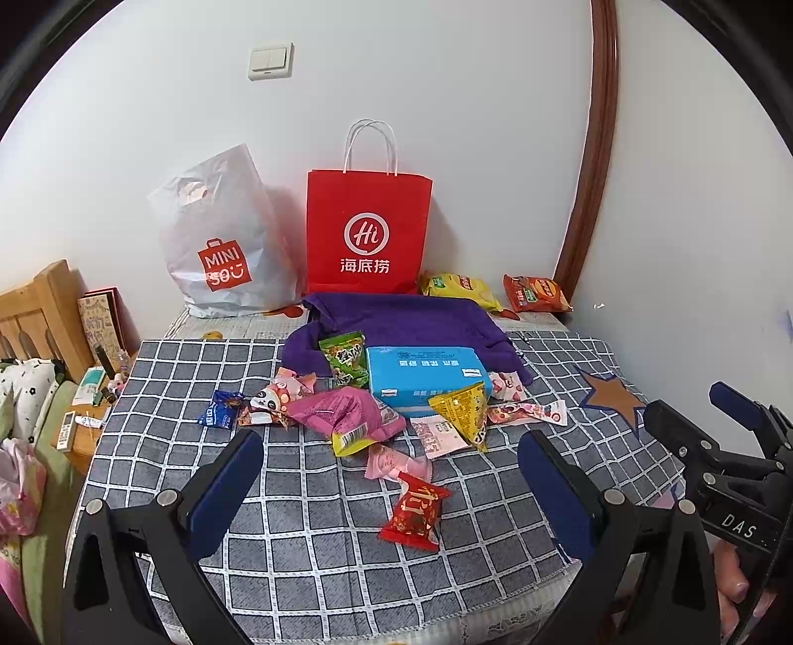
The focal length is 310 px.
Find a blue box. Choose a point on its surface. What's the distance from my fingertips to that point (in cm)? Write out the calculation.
Where the fingertips would meet: at (390, 424), depth ≈ 13.1 cm
Blue box: at (403, 375), depth ≈ 36.8 cm
Ahead = object depth − fingertip depth = 36.8 − 13.1 = 23.7 cm
Right of the fingertips ≈ 1.5 cm
Down from the fingertips ≈ 0.2 cm
Distance = √(ahead² + right² + down²) = √(23.7² + 1.5² + 0.2²) = 23.7 cm
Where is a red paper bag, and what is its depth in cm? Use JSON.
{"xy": [365, 220], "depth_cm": 53.5}
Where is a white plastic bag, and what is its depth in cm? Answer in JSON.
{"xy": [224, 247], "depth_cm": 46.5}
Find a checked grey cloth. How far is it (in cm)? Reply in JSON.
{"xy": [301, 565], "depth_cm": 21.2}
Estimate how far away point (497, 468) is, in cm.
31.8
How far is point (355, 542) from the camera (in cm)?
23.6
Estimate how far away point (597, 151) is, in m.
0.541
